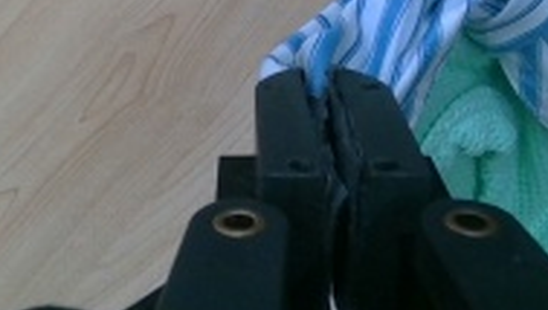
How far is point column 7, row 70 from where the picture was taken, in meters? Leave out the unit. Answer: 0.28
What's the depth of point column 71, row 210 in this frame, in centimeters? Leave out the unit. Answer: 25
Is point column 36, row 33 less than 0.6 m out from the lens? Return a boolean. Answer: True
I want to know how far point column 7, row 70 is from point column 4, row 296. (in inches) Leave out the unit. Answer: 4
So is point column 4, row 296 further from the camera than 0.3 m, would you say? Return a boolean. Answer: False
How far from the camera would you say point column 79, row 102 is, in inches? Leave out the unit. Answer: 11
